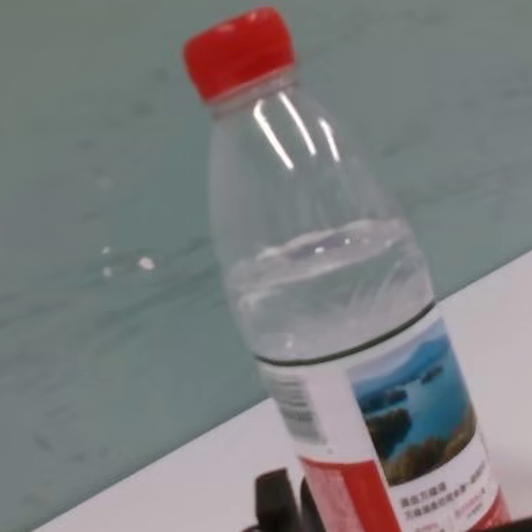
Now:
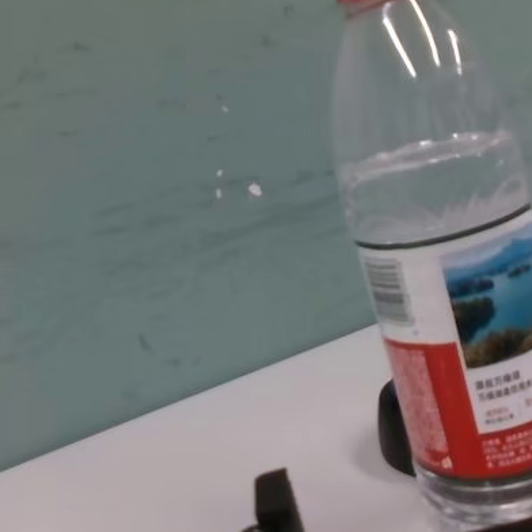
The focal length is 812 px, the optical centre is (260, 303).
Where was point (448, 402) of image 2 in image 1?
[373, 523]
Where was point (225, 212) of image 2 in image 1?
[117, 290]
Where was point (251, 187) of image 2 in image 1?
[142, 262]
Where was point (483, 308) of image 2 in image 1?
[399, 421]
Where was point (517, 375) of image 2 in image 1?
[443, 486]
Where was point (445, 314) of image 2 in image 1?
[359, 430]
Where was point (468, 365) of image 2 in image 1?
[391, 483]
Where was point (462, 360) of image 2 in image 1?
[383, 478]
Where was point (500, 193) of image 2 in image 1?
[402, 295]
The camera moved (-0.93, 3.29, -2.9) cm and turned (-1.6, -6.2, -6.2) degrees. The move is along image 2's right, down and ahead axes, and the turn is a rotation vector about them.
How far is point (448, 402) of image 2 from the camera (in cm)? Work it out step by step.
Same point in image 1: (373, 523)
Lens distortion: small
Corrected for the turn = (373, 523) rotated by (1.6, 6.2, 6.2) degrees = (439, 519)
Shift in y = 519 − 402 = 117 px
Pixels from centre = 519 − 303 = 216 px
Depth = (focal length × move down − pixels from centre × move ahead) ÷ shift = (812 × 3.29 − 216 × (-2.9)) ÷ 117 = (2671.48 − (-626.4)) ÷ 117 = 3297.88 ÷ 117 = 28.2 cm
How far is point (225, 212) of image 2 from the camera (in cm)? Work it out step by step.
Same point in image 1: (117, 290)
Lens distortion: small
Corrected for the turn = (117, 290) rotated by (1.6, 6.2, 6.2) degrees = (209, 257)
Shift in y = 257 − 212 = 45 px
Pixels from centre = 257 − 303 = -46 px
Depth = (focal length × move down − pixels from centre × move ahead) ÷ shift = (812 × 3.29 − (-46) × (-2.9)) ÷ 45 = (2671.48 − 133.4) ÷ 45 = 2538.08 ÷ 45 = 56.4 cm
